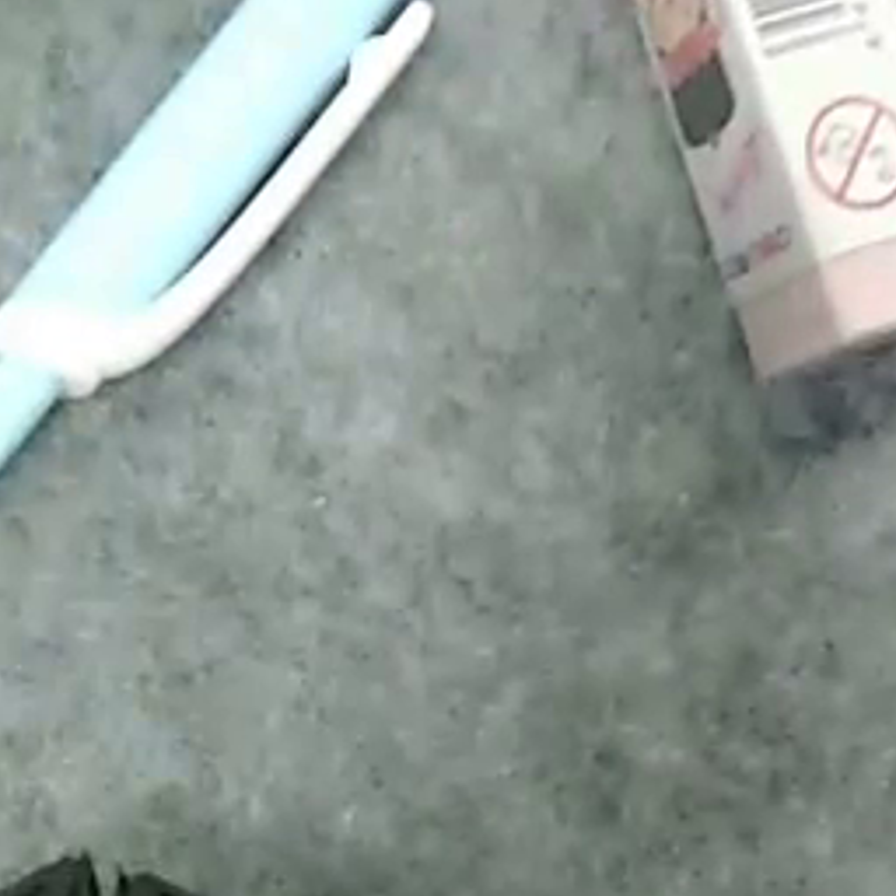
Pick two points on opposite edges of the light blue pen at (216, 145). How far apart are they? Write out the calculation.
Actual size ≈ 1.5 cm
Endpoints: (163, 103), (294, 207)
Size in pixels = √((294 - 163)² + (207 - 103)²) = 167 px
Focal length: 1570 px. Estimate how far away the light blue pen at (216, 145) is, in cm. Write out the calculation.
Distance = focal length × actual size / size in pixels = 1570 × 1.5 / 167 = 14.1 cm
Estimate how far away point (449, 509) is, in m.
0.144
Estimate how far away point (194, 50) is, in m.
0.142
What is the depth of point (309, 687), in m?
0.141
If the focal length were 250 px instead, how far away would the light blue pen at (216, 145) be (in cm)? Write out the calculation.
Distance = focal length × actual size / size in pixels = 250 × 1.5 / 167 = 2.2 cm
